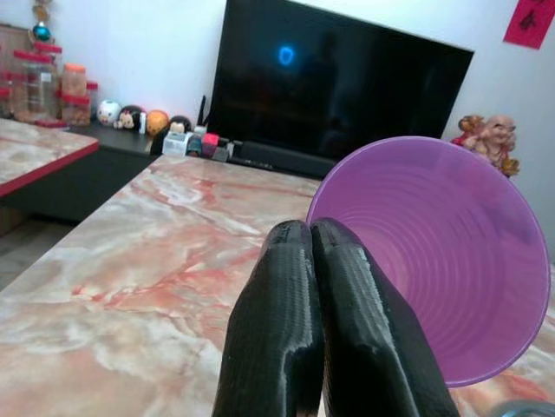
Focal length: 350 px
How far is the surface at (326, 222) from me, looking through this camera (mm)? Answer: 92
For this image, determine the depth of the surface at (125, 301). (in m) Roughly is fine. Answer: 0.36
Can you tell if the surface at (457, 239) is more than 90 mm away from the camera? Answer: yep
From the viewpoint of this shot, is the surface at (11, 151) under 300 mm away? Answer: nope
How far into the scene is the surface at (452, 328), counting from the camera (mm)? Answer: 131
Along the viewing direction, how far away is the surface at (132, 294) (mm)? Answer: 367
